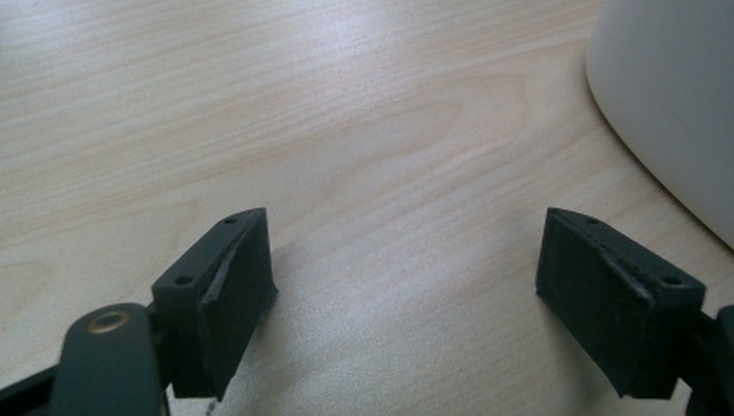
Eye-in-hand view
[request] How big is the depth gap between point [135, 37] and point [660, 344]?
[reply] Measured from the camera, point [135, 37] sits behind point [660, 344] by 3.7 inches.
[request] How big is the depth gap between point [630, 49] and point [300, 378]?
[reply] Measured from the camera, point [630, 49] sits behind point [300, 378] by 1.0 inches.
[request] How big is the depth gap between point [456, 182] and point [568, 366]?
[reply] Measured from the camera, point [456, 182] sits behind point [568, 366] by 1.1 inches.
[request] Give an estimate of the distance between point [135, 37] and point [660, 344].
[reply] A string stretched from point [135, 37] to point [660, 344] would measure 7.7 inches.
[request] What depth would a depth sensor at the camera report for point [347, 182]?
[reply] From the viewpoint of this photo, point [347, 182] is 4.8 inches away.
